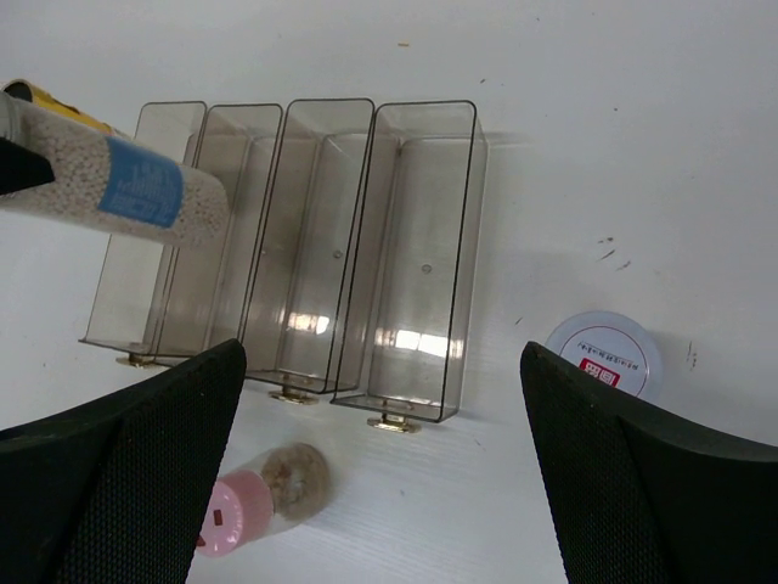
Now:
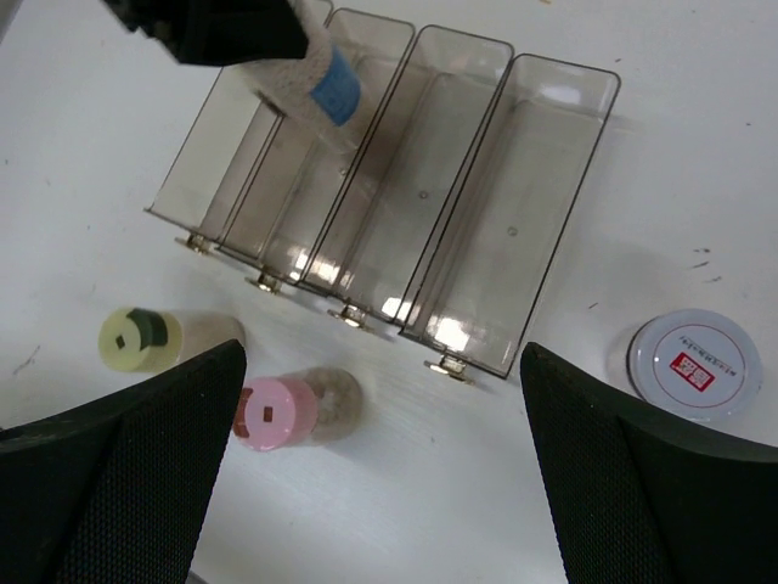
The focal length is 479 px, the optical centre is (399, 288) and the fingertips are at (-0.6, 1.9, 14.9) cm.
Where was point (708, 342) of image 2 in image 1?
[605, 342]
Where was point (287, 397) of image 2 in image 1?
[231, 496]
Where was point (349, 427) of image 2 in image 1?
[320, 500]
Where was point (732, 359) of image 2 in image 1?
[632, 353]
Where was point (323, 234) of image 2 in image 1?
[245, 313]
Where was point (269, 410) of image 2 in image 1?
[218, 513]
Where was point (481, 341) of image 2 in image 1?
[421, 383]
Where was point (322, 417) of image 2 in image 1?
[292, 497]
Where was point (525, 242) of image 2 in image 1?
[440, 276]
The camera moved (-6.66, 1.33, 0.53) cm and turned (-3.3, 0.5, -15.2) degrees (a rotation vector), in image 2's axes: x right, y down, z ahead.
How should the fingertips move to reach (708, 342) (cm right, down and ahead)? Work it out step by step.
Match in image 1: (605, 342)
Lens distortion: small
Corrected for the turn = (605, 342) rotated by (3.3, -0.5, 15.2) degrees = (581, 365)
Disparity in x = 581 - 708 = -127 px
Pixels from centre = 581 - 399 = 182 px
Depth = (focal length × move right - pixels from centre × move ahead) / disparity = (479 × (-6.66) - 182 × 0.53) / (-127) = (-3190.14 - 96.46) / (-127) = -3286.6 / (-127) = 25.9 cm
Right of the camera ≈ 16.9 cm
Down from the camera ≈ 3.0 cm
Offset = (right, down, depth) - fingertips = (16.9, 3.0, 25.9) - (-0.6, 1.9, 14.9) = (17.5, 1.1, 11.0) cm
Between the fingers? no
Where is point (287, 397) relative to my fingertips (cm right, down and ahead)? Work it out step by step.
Match in image 1: (231, 496)
Lens distortion: small
Corrected for the turn = (231, 496) rotated by (3.3, -0.5, 15.2) degrees = (185, 414)
Disparity in x = 185 - 287 = -102 px
Pixels from centre = 185 - 399 = -214 px
Depth = (focal length × move right - pixels from centre × move ahead) / disparity = (479 × (-6.66) - (-214) × 0.53) / (-102) = (-3190.14 - (-113.42)) / (-102) = -3076.72 / (-102) = 30.2 cm
Right of the camera = (x - centre x) × depth / focal length = (287 - 399) × 30.2 / 479 = -7.1 cm
Down from the camera = (y - centre y) × depth / focal length = (397 - 288) × 30.2 / 479 = 6.9 cm
Offset = (right, down, depth) - fingertips = (-7.1, 6.9, 30.2) - (-0.6, 1.9, 14.9) = (-6.5, 5.0, 15.3) cm
Between the fingers? no
